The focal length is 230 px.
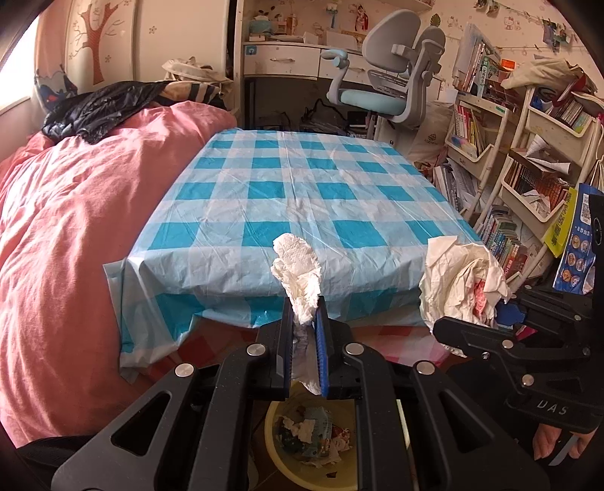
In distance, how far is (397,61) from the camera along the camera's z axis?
0.616 m

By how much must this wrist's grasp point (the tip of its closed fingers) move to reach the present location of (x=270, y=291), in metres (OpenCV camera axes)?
(-0.029, 0.010, 0.091)

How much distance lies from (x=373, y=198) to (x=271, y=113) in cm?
159.5

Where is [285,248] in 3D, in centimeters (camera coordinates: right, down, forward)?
(-0.9, 0.2, 14.4)

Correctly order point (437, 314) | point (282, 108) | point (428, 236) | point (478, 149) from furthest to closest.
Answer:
1. point (282, 108)
2. point (478, 149)
3. point (428, 236)
4. point (437, 314)

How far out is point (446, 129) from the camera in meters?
0.857

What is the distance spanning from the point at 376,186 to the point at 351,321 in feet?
0.780

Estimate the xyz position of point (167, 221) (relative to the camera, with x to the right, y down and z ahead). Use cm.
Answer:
(-16.9, -3.0, 26.1)

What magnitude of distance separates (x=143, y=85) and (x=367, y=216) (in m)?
0.878

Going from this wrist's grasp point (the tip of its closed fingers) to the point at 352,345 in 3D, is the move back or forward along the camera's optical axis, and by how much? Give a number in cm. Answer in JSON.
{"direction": "back", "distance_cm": 5.0}

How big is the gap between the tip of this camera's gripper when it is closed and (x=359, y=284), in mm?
115

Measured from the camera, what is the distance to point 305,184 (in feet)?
1.191

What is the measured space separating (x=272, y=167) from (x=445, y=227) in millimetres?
312

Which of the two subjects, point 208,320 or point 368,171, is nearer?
point 208,320

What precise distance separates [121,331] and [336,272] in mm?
240

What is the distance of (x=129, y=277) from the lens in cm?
20.4

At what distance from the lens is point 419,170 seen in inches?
38.65

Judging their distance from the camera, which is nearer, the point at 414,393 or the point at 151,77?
the point at 414,393

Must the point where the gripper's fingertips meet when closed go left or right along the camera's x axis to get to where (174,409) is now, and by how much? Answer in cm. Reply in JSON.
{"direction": "left", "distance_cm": 3.6}

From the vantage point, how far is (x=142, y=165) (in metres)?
0.313

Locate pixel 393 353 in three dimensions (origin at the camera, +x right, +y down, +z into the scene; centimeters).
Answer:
(17.0, 19.8, 36.9)

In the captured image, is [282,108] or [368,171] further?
[282,108]

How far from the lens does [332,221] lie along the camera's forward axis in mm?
291

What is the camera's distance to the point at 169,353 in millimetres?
204

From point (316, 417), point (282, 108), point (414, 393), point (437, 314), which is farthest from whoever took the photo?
point (282, 108)

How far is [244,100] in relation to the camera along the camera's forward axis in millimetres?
1150

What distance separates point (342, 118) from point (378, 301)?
1754 mm
